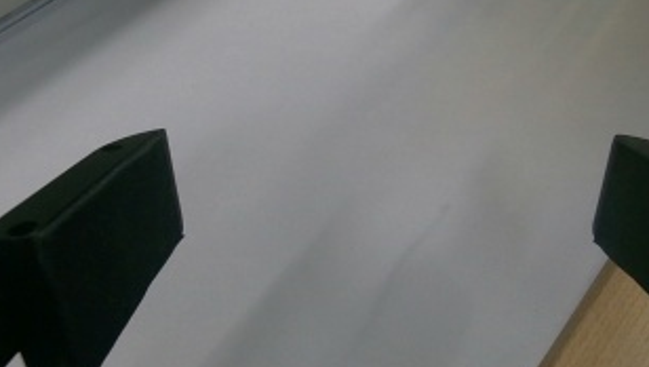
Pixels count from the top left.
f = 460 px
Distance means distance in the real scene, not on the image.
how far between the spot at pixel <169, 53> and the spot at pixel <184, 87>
around 2.0 centimetres

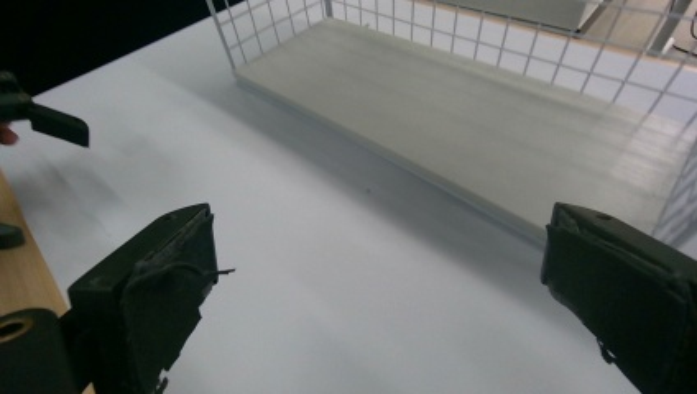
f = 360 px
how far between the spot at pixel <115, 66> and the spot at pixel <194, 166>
around 26.0 centimetres

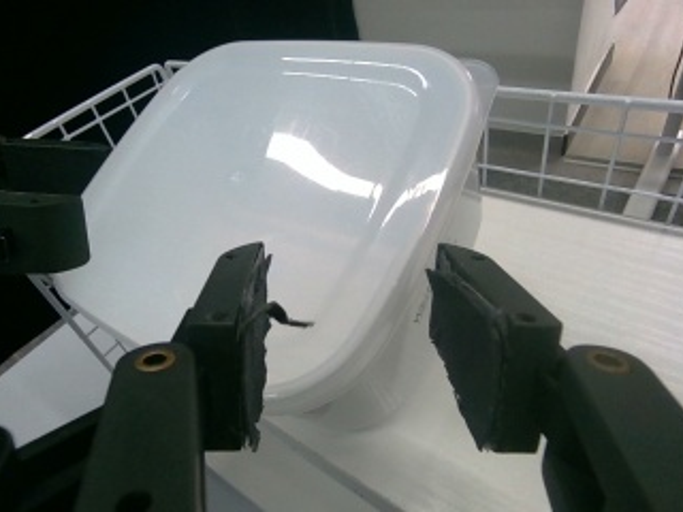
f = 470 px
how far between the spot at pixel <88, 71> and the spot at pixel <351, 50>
around 104.1 centimetres

